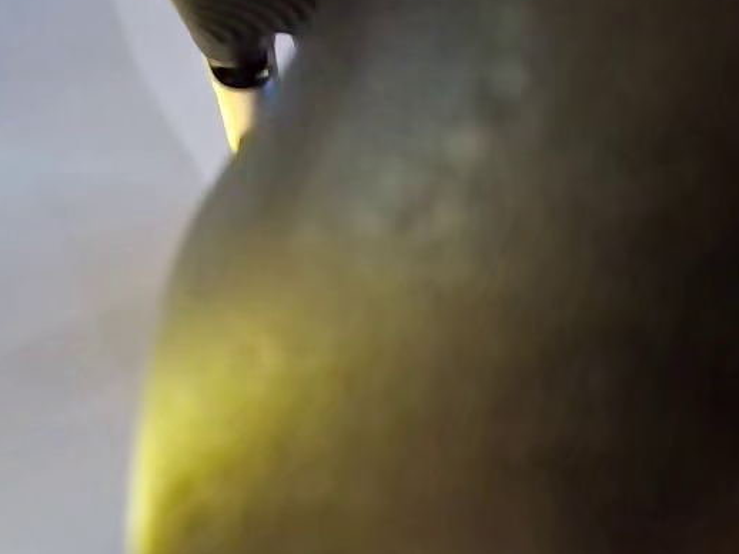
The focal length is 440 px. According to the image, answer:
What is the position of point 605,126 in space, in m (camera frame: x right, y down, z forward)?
(0.029, -0.018, 0.057)

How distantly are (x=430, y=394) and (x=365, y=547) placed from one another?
0.03 meters

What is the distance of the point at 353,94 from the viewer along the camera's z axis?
0.08 metres

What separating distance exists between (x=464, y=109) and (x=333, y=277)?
0.03 metres

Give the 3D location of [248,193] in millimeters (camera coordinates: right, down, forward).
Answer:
(-26, -18, 96)

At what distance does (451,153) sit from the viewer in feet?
0.22

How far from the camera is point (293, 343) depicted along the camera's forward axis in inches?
3.33

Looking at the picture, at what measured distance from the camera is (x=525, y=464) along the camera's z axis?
0.203ft

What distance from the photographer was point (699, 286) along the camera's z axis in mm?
53

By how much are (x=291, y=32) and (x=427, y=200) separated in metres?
0.05

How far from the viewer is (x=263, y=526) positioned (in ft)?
0.29

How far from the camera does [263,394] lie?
0.09m

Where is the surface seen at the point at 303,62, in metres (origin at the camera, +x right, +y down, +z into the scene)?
(-0.012, -0.039, 0.084)

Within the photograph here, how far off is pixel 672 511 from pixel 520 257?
37 mm

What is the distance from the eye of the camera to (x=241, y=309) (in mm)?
95

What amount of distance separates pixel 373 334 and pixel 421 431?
0.02 metres

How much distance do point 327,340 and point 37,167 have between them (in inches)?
24.33

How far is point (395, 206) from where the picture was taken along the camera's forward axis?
0.07m
